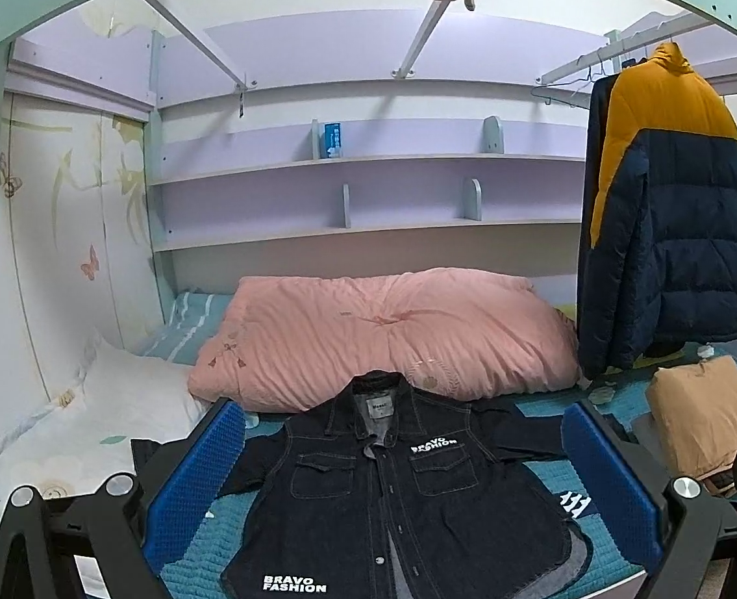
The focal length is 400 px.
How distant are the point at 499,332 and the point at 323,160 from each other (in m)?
0.79

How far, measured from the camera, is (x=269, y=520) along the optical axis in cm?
59.6

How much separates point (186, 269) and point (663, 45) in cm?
172.9

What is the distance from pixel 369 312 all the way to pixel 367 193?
53.0 centimetres

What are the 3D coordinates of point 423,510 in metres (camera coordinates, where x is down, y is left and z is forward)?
(0.370, -0.089, 0.622)

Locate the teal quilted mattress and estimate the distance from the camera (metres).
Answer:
(605, 560), 0.435 metres

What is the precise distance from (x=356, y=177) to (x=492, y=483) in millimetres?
1089

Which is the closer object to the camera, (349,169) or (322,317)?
(322,317)

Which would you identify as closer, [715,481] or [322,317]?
[715,481]

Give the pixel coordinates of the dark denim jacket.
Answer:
(391, 496)

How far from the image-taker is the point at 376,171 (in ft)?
4.49

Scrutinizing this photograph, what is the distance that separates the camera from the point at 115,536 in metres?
0.06

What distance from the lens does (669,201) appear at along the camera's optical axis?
69.8 cm

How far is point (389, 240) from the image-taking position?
4.714 ft

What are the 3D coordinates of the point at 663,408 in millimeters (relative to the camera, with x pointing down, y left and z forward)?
(213, -555, 583)

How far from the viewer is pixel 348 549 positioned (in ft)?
1.78

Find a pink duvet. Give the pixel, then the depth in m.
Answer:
[384, 333], 0.963 m

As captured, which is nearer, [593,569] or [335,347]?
[593,569]

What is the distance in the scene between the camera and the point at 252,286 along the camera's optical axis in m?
1.21

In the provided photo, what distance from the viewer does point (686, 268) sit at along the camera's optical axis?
2.438 feet
